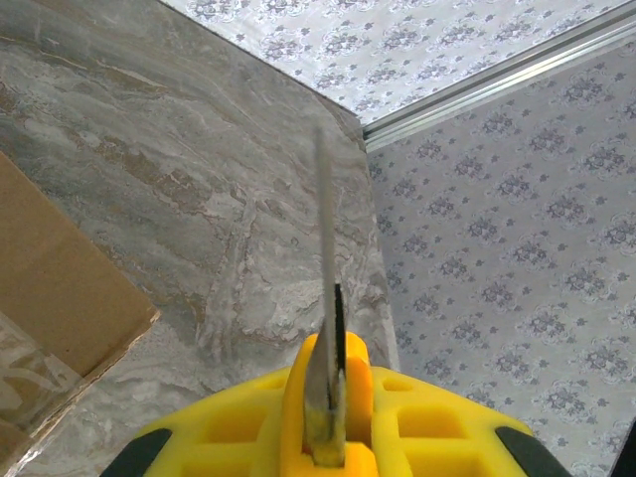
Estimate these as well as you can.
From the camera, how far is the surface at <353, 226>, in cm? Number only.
65.4
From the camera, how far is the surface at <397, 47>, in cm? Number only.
58.1
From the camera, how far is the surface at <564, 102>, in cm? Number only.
61.7
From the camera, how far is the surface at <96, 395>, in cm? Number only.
30.2
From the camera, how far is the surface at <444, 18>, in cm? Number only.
53.3
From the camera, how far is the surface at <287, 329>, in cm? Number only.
48.0
